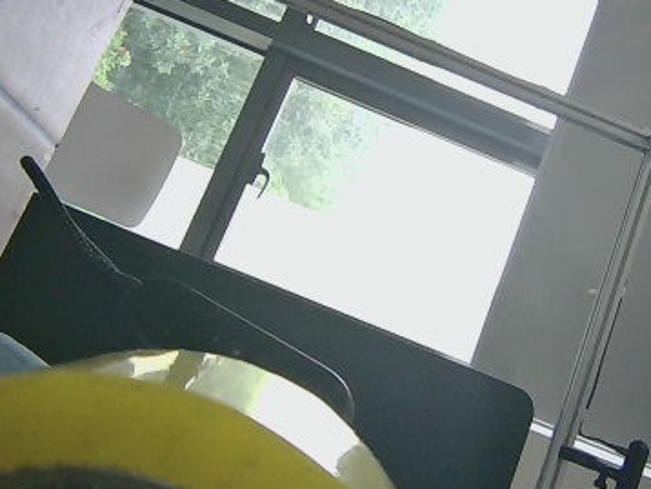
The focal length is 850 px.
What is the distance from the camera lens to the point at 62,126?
1371 mm

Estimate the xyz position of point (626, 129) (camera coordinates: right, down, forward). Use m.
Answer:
(0.528, -0.201, 1.443)

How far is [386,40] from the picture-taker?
4.768 feet

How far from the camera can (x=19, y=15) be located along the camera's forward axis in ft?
3.49

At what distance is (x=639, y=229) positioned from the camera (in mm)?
1435

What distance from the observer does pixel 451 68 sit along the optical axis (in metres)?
1.46

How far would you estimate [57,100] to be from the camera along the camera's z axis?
1301 millimetres

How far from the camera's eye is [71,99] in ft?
4.45

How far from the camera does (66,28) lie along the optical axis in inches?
48.07

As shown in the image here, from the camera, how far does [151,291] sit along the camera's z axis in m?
0.35
